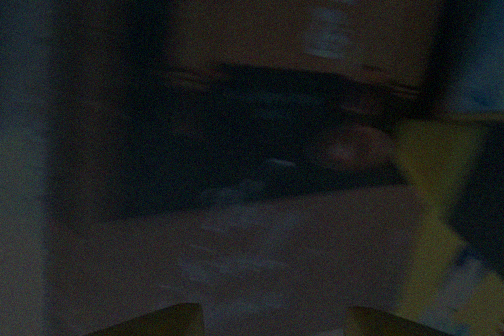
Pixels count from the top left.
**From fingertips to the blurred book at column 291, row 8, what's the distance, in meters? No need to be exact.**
Approx. 0.09 m

